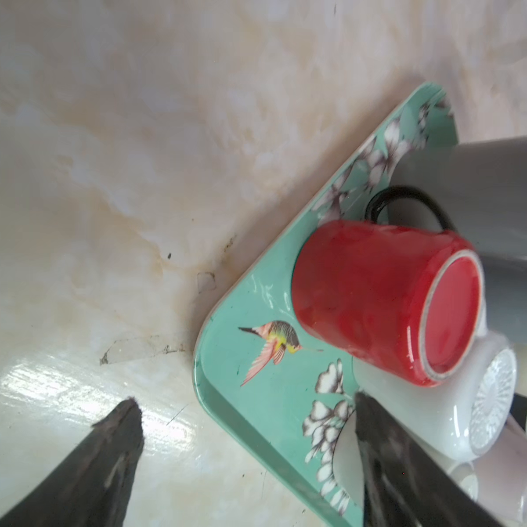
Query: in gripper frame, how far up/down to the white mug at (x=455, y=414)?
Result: In the gripper's frame, the vertical correction needed to align with the white mug at (x=455, y=414) is 7.9 cm down.
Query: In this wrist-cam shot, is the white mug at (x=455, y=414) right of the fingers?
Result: Yep.
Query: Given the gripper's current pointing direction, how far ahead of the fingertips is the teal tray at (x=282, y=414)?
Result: Around 8.9 cm forward.
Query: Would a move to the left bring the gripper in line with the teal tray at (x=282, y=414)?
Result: Nope.
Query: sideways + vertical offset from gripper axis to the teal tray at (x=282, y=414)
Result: Move the gripper 3.0 cm right and 11.9 cm down.
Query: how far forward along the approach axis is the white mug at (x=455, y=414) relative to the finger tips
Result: 5.9 cm.
